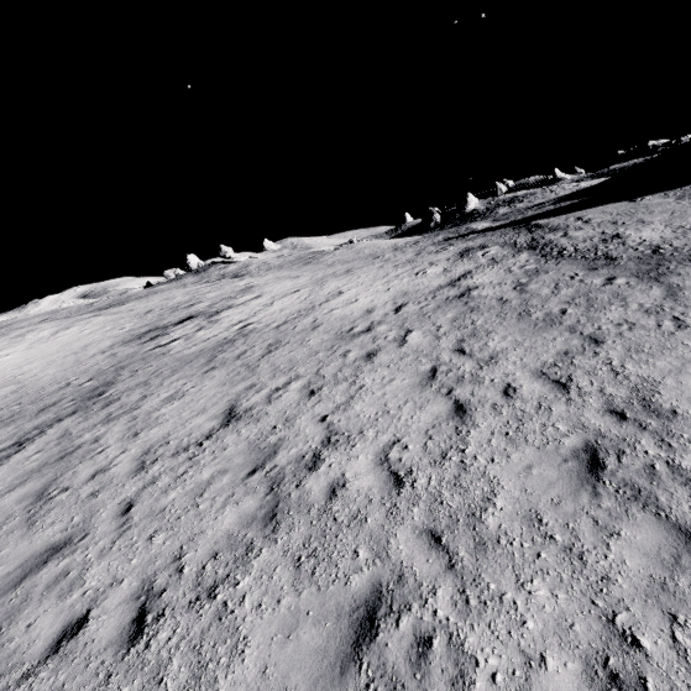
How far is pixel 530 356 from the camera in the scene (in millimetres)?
9323

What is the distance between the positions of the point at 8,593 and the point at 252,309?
14955 mm

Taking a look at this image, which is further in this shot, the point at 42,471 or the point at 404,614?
the point at 42,471

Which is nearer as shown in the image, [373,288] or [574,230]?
[373,288]

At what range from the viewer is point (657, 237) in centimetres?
1547

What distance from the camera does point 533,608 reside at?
14.0 ft

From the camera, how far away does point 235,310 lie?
20952mm

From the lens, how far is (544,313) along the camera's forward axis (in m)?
11.4

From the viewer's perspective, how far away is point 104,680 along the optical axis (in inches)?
188

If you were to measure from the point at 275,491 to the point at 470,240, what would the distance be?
77.2ft

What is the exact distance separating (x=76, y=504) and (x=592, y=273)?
16.1 m

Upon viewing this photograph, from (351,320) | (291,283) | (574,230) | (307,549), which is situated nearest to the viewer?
(307,549)

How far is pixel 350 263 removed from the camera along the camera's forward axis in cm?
2975

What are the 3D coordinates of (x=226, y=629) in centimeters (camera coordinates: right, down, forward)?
(-148, 357, 496)

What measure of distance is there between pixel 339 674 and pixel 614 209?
26.9m

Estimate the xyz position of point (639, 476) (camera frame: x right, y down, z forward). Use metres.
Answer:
(4.28, 1.90, 5.50)

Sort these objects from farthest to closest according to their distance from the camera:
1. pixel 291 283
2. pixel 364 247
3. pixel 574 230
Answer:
pixel 364 247 > pixel 291 283 > pixel 574 230

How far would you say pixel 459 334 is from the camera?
37.6 ft

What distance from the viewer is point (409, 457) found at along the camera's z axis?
7068mm

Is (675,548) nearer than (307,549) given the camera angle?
Yes

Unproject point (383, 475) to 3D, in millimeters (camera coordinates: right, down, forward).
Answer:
(677, 2262, 6818)

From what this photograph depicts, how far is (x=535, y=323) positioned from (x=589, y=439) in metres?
5.19

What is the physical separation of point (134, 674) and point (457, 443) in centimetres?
558
